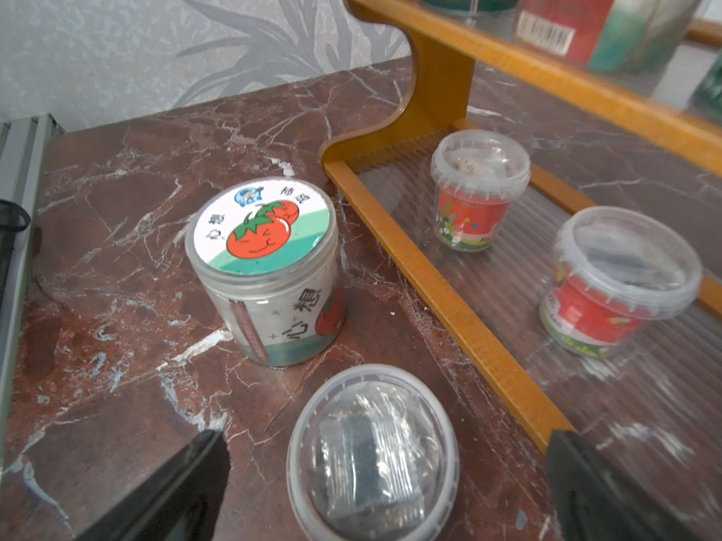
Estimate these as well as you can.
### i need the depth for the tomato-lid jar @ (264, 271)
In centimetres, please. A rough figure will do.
About 17 centimetres.

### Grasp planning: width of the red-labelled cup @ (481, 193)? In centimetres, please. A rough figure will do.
Just about 6 centimetres.

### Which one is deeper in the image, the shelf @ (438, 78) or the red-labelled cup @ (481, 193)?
Probably the shelf.

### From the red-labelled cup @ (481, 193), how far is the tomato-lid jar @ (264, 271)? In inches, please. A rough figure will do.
roughly 6 inches

